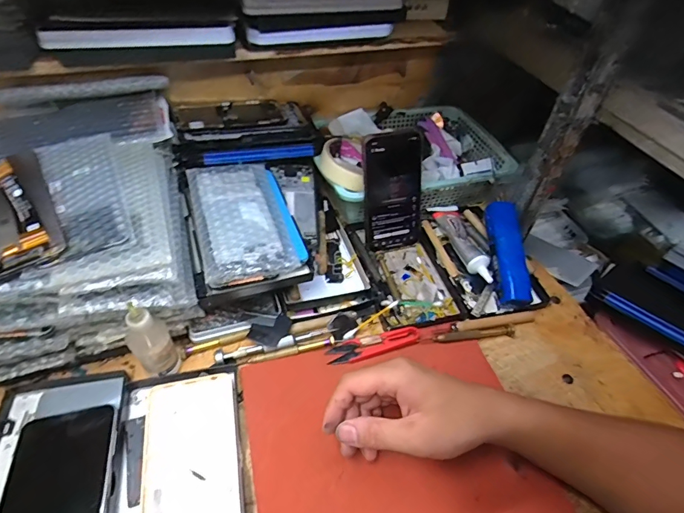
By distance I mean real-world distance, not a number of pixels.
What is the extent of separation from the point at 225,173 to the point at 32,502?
350 mm

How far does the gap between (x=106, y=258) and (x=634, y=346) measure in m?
0.581

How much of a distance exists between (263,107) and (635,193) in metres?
0.666

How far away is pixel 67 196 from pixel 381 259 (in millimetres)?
339

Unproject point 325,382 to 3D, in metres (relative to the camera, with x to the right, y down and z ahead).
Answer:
(-0.017, 0.126, 0.414)

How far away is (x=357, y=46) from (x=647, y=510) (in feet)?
1.744

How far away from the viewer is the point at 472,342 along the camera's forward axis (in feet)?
1.476

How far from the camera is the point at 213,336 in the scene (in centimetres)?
43.8

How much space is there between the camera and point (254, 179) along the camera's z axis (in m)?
0.486

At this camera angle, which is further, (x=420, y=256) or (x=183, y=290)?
(x=420, y=256)

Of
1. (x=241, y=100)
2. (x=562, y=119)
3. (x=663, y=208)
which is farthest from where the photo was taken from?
(x=663, y=208)

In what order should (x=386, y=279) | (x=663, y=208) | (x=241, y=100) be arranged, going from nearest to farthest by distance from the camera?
(x=386, y=279)
(x=241, y=100)
(x=663, y=208)

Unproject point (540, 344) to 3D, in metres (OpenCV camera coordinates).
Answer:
(0.221, 0.098, 0.463)

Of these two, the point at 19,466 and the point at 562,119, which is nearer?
the point at 19,466

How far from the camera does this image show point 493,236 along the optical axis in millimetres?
505

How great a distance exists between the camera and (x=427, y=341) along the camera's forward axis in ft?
1.470

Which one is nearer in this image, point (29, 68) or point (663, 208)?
point (29, 68)

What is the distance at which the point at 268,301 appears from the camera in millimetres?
468

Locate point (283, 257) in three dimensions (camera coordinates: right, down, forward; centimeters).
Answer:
(-5.8, 0.1, 41.5)

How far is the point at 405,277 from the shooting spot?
519 millimetres

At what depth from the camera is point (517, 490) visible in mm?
357

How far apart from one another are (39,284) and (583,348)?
527 millimetres

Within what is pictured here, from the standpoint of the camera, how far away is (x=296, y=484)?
0.352 meters
